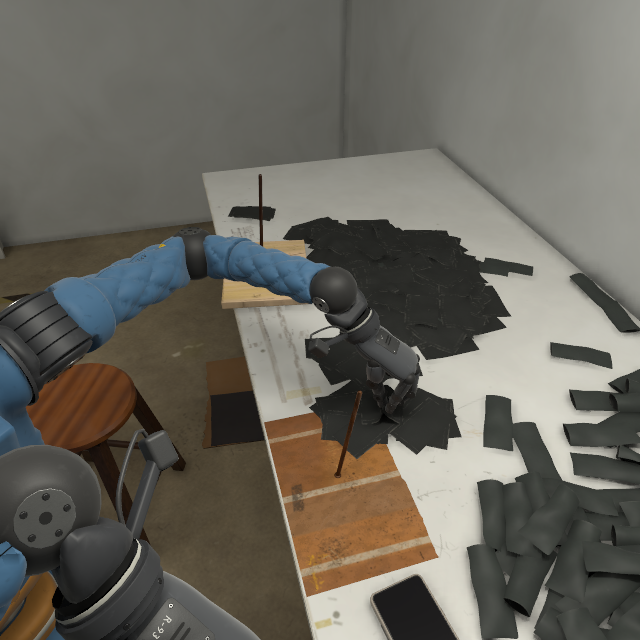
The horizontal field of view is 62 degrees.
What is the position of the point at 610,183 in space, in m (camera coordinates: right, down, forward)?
(0.624, -0.293, 1.151)

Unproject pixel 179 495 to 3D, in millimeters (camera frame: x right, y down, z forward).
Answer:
(-434, 542, 1656)

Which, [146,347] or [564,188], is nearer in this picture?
[564,188]

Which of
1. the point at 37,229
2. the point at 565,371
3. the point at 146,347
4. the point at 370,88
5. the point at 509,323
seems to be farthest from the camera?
the point at 37,229

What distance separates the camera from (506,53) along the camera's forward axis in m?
1.425

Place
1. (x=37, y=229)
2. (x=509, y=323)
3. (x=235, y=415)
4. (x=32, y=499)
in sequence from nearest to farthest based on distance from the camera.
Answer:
1. (x=32, y=499)
2. (x=509, y=323)
3. (x=235, y=415)
4. (x=37, y=229)

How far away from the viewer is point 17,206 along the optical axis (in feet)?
8.869

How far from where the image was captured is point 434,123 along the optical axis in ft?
6.177

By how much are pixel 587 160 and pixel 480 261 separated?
1.042 ft

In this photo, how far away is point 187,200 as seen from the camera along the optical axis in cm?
291.9

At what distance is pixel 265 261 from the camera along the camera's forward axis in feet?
2.799

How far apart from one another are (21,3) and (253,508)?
2223 mm

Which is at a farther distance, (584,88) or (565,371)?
(584,88)

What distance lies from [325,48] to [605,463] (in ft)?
7.919

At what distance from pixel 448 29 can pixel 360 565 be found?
161.6cm

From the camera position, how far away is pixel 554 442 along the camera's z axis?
0.881m

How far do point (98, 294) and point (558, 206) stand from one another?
109.6cm

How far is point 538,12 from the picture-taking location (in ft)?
4.200

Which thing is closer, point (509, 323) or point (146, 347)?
point (509, 323)

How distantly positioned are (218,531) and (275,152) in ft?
6.607

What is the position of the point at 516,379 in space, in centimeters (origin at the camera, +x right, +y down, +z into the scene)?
(36.4, 11.0, 99.4)

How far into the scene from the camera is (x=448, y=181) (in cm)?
167.0

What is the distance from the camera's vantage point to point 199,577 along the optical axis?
1.458 m
